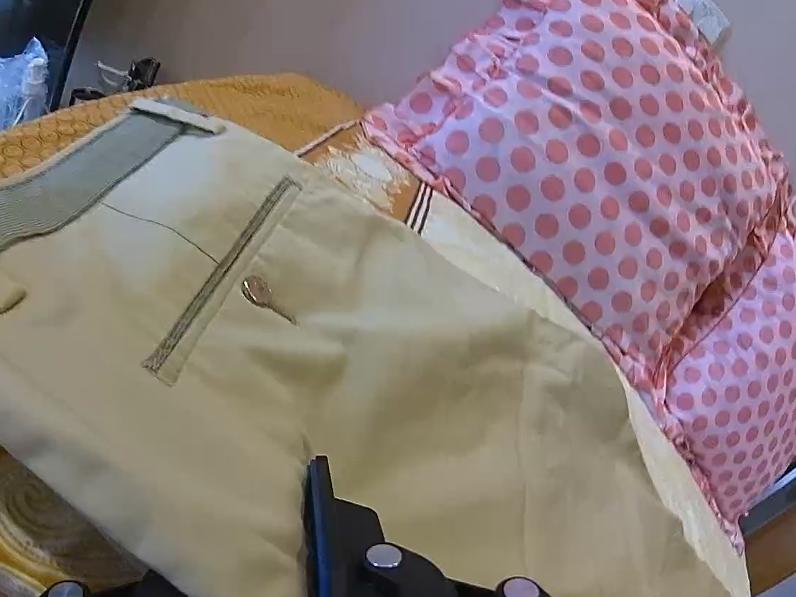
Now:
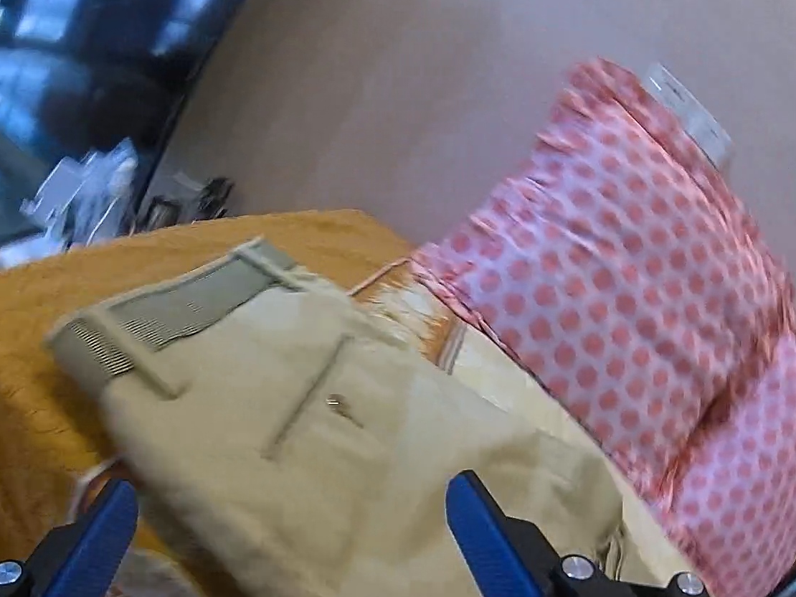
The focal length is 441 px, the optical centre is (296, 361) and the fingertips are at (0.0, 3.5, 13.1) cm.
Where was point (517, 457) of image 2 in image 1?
[508, 349]
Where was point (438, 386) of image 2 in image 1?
[407, 250]
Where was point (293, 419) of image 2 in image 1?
[192, 316]
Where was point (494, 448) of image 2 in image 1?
[482, 338]
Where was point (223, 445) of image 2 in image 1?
[87, 364]
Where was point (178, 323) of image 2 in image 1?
[34, 216]
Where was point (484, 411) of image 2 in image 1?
[466, 286]
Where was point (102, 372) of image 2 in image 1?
out of view
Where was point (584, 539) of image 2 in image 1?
[585, 441]
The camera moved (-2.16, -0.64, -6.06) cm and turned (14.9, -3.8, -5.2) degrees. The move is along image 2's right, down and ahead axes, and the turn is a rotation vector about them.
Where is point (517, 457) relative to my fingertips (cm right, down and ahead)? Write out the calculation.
Match in image 1: (508, 349)
Lens distortion: too large to triangulate
Estimated depth ≈ 26.9 cm
Right of the camera ≈ 15.1 cm
Down from the camera ≈ 6.5 cm
Offset = (right, down, depth) − fingertips = (15.1, 6.5, 26.9) − (0.0, 3.5, 13.1) = (15.1, 3.0, 13.8) cm
Would the fingertips close on that exact spot? no
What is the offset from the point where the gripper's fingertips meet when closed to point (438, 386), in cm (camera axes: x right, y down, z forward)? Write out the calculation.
Match in image 1: (407, 250)
Lens distortion: small
Corrected for the turn = (407, 250) rotated by (-14.9, 3.8, 5.2) degrees = (440, 378)
Shift in y = 378 − 386 = -8 px, too small to triangulate
Estimated depth ≈ 28.3 cm
Right of the camera ≈ 9.5 cm
Down from the camera ≈ 1.7 cm
Offset = (right, down, depth) − fingertips = (9.5, 1.7, 28.3) − (0.0, 3.5, 13.1) = (9.5, -1.8, 15.2) cm
Would the fingertips close on that exact spot? no
